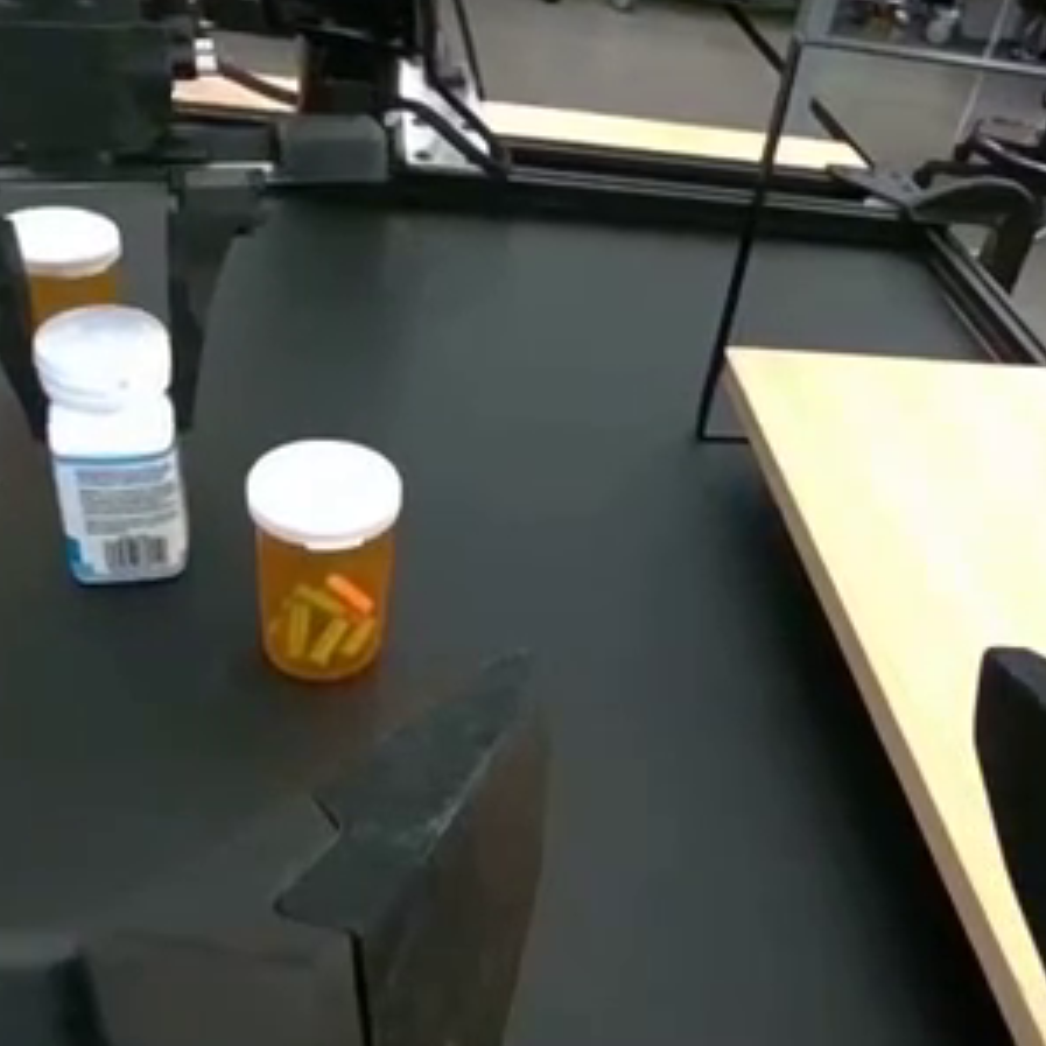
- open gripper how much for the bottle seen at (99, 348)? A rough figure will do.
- Side to side, the width of the bottle seen at (99, 348) is about 4 centimetres.
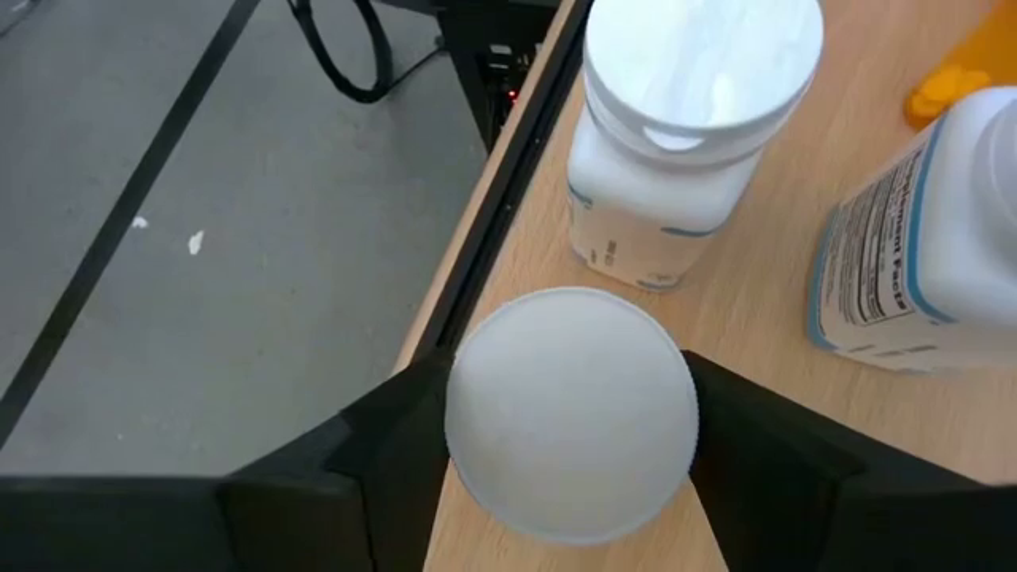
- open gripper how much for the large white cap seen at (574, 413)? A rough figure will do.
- Side to side, the width of the large white cap seen at (574, 413) is about 4 centimetres.
